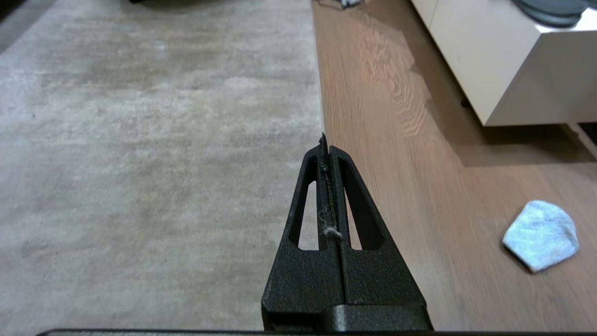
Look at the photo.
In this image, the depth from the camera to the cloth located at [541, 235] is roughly 29.6 in.
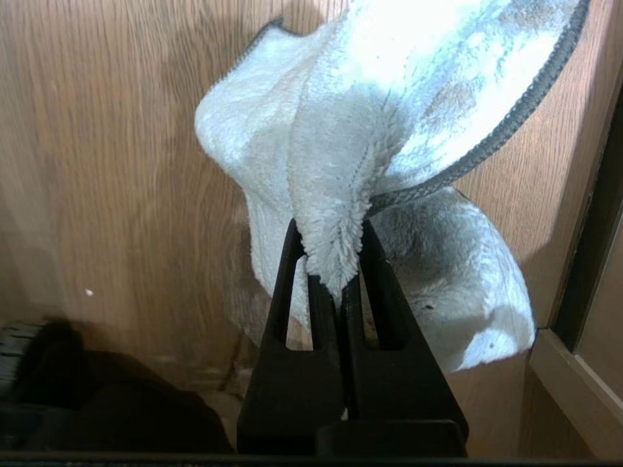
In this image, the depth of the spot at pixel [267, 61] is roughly 7.7 in.
